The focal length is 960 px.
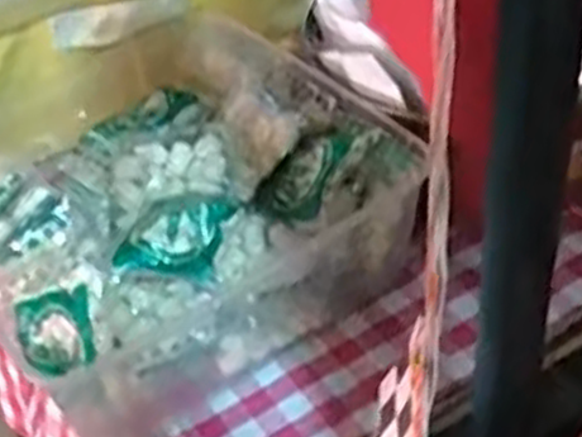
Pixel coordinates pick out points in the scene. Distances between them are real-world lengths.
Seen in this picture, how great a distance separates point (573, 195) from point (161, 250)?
0.698ft

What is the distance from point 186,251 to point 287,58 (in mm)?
143

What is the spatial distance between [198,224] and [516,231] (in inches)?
7.52

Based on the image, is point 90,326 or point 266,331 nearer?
point 90,326

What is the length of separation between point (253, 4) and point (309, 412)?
0.266 metres

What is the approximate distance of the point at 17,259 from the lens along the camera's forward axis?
40.9 cm

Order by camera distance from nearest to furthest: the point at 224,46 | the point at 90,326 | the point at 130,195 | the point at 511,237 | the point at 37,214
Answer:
the point at 511,237 < the point at 90,326 < the point at 37,214 < the point at 130,195 < the point at 224,46

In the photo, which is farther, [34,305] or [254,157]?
[254,157]

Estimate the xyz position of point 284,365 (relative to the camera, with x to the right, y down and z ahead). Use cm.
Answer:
(-0.3, 6.6, 42.8)

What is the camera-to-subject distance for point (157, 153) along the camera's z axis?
46.3cm

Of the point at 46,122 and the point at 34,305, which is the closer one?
the point at 34,305

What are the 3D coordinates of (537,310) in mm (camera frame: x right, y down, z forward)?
(66, 25, 256)

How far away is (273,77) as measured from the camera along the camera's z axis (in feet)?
1.588

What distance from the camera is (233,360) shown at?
1.374 ft

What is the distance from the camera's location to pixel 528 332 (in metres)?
0.260

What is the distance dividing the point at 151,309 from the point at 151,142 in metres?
0.106

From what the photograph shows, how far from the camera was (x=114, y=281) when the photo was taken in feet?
1.296

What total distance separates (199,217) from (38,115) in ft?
0.593

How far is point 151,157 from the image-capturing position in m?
0.463

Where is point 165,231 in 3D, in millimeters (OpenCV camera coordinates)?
(-52, 5, 399)

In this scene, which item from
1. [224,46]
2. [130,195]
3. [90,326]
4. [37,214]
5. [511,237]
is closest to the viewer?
[511,237]

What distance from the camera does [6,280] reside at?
0.409 metres

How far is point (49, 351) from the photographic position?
39.5 centimetres
